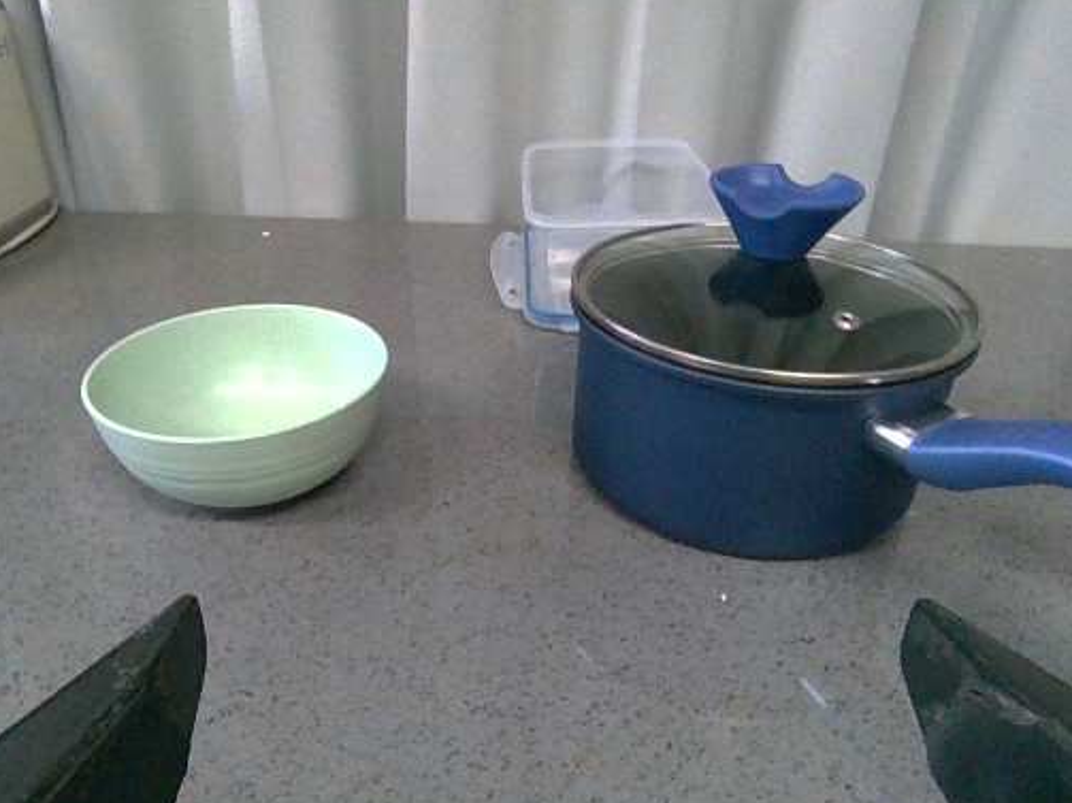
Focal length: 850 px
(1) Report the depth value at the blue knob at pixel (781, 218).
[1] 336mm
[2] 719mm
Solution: [1] 336mm
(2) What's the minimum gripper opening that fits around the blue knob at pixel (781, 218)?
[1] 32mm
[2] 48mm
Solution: [2] 48mm
